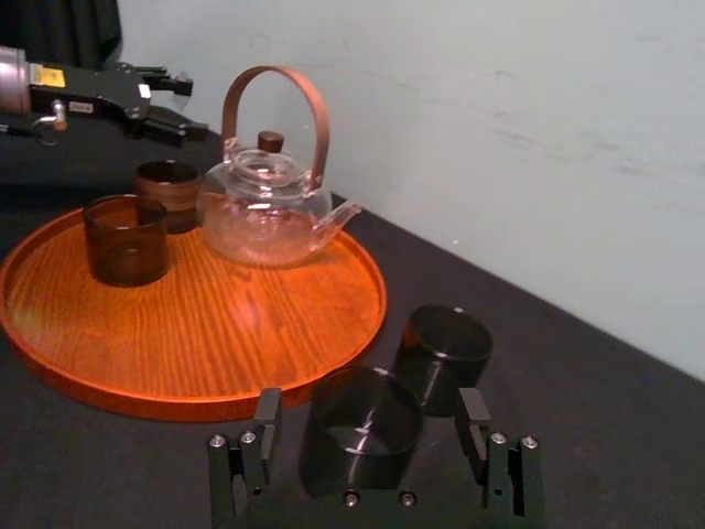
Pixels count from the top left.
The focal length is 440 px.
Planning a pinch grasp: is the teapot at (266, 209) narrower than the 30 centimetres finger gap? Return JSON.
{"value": true}
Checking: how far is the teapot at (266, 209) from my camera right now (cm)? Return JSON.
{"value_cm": 41.8}
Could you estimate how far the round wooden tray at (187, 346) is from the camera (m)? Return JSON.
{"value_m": 0.332}
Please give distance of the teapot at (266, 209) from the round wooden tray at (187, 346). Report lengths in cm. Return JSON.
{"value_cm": 15.2}
